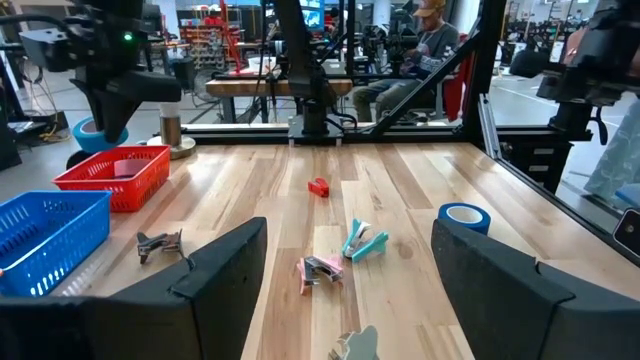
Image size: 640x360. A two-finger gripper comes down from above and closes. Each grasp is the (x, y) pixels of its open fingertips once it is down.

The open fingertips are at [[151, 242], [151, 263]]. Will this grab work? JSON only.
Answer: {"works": true}

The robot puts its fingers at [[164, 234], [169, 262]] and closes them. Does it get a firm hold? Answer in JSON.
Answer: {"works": true}

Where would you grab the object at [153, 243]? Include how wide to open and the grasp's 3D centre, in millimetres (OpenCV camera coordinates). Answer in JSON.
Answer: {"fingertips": [[135, 267], [183, 234]], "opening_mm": 69, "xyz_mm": [-192, 79, 383]}

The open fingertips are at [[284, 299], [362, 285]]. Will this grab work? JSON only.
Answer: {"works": false, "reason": "slips"}

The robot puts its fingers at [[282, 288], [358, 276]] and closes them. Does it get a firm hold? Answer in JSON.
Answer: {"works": true}

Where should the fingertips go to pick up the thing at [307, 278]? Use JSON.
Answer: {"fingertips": [[290, 274], [350, 273]]}

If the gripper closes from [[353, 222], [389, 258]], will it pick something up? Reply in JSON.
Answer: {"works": true}

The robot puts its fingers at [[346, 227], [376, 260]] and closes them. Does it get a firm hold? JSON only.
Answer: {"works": true}

